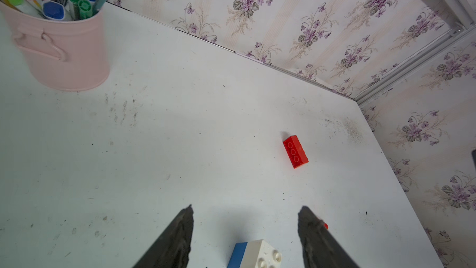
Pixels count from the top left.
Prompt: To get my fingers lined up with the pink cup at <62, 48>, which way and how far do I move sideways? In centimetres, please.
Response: Best guess: 22.3 centimetres to the left.

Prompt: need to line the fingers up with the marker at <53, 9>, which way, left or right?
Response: The marker at <53, 9>? left.

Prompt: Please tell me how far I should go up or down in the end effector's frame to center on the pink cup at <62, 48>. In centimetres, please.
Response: Shift 6.0 centimetres up.

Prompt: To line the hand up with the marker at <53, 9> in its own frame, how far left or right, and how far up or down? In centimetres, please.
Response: It's 20.6 centimetres to the left and 9.8 centimetres up.

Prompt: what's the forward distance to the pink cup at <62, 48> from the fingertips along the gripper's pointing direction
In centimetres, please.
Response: Approximately 16.4 centimetres.

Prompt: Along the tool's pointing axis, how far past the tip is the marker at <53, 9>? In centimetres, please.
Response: Roughly 15.4 centimetres ahead of the tips.

